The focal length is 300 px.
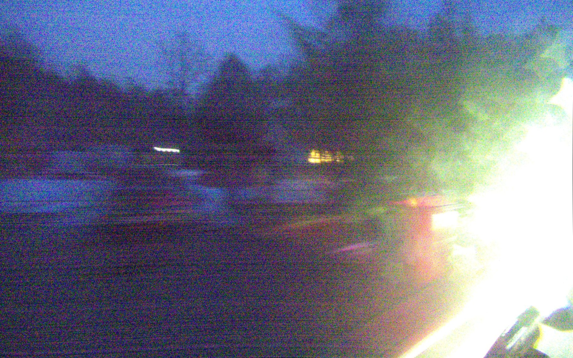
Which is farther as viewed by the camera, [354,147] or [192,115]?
[192,115]

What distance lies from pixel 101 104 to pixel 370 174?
4594 centimetres

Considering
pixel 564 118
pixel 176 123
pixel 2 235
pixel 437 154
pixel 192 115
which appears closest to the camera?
pixel 2 235

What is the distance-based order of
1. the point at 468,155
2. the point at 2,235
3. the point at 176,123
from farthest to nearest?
1. the point at 176,123
2. the point at 468,155
3. the point at 2,235

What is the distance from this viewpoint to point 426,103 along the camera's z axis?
11.1 meters

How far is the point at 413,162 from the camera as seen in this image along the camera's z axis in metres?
10.2

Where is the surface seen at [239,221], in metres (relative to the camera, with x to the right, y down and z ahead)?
(-1.07, 1.11, 7.37)

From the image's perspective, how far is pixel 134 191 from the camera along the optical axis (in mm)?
5387

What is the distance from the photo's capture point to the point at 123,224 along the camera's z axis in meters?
5.29

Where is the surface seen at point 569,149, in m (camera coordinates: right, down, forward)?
(24.08, -2.08, 24.84)

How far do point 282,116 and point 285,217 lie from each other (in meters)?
2.43

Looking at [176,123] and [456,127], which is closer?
[456,127]

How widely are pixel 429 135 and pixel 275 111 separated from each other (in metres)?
6.20

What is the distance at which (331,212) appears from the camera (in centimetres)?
751

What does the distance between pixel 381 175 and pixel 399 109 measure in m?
1.91

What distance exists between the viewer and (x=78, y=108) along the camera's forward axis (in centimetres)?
4179

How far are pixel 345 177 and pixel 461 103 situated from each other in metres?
5.69

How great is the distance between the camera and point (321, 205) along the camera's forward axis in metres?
8.86

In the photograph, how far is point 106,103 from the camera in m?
43.3

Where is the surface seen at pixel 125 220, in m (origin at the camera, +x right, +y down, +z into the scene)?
(-2.81, 0.78, 5.31)

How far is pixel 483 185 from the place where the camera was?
1428 cm

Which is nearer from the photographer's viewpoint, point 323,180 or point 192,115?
point 323,180

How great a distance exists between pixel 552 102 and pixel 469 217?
50120 millimetres
